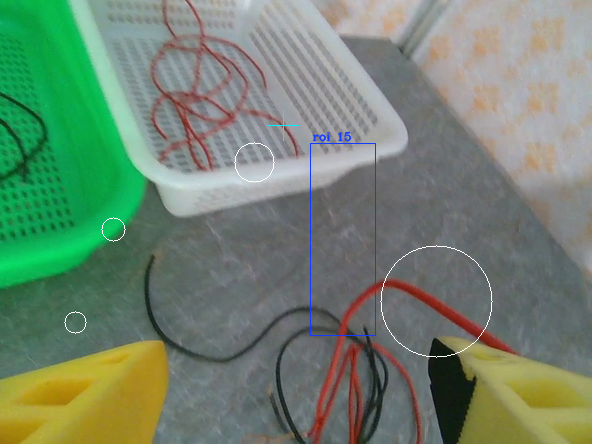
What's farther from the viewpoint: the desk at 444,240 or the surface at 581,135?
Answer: the surface at 581,135
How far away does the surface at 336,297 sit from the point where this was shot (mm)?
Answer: around 358 mm
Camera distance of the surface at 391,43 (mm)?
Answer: around 716 mm
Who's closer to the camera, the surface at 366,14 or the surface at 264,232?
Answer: the surface at 264,232
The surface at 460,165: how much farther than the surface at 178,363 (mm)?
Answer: around 290 mm
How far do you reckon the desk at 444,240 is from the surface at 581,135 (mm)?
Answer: around 309 mm
